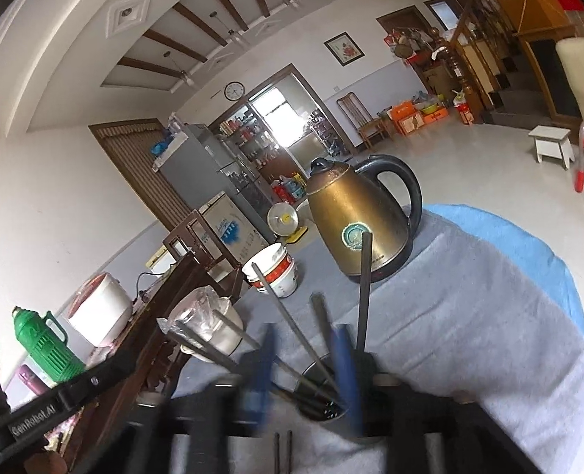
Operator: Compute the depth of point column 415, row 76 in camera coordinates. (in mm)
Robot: 3644
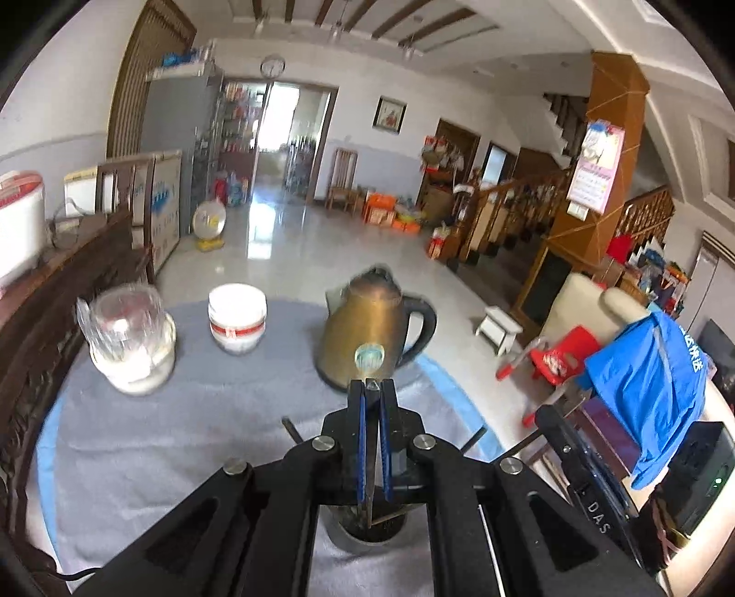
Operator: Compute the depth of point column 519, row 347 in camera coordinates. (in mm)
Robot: 1993
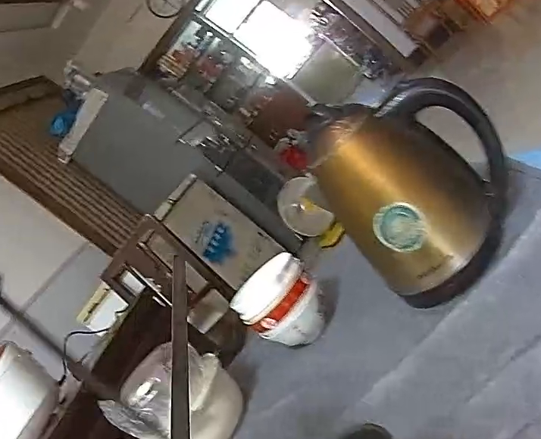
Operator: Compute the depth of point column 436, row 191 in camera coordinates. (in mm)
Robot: 445
